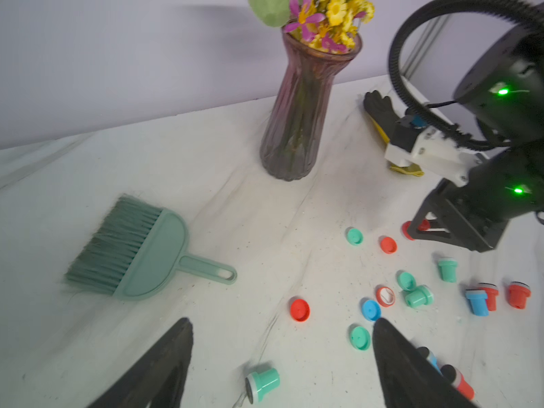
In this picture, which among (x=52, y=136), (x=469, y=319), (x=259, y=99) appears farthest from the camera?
(x=259, y=99)

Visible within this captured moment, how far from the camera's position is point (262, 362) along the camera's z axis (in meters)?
0.28

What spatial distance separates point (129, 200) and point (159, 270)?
11.0 cm

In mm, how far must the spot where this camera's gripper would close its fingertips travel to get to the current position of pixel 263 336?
223

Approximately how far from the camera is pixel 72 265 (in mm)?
295

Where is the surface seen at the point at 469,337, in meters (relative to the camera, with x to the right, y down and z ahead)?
(0.294, 0.185, 0.323)

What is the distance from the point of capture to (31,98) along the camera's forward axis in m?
0.35

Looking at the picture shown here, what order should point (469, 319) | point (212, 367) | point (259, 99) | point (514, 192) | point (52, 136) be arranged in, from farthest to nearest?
1. point (259, 99)
2. point (52, 136)
3. point (469, 319)
4. point (212, 367)
5. point (514, 192)

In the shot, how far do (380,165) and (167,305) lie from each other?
445 millimetres

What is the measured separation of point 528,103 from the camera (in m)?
0.14

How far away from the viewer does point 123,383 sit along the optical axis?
0.07 m

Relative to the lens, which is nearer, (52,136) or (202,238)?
(202,238)

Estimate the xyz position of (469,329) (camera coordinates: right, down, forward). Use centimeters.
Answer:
(29.9, 17.7, 32.9)

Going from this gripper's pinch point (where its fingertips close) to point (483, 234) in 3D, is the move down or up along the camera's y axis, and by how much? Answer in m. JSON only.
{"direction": "up", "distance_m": 0.022}

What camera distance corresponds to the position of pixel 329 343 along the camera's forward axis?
0.973ft

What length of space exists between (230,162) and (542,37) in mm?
377

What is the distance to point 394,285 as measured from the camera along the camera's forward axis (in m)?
0.35

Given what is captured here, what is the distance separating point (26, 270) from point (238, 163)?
0.30m

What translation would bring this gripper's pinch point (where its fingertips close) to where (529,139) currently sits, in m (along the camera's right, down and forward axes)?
(0.186, -0.095, 0.062)

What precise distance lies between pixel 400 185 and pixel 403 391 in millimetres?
447

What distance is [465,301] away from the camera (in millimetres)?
350

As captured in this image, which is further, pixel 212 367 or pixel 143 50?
pixel 143 50

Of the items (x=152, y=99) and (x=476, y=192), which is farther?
(x=152, y=99)

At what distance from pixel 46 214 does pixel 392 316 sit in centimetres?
50.1

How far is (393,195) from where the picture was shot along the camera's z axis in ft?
1.43

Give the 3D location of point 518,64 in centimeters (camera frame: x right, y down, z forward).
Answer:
(16.1, -8.6, 13.8)

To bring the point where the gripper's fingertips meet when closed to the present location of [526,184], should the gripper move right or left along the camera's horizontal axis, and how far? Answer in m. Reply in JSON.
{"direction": "right", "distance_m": 0.205}
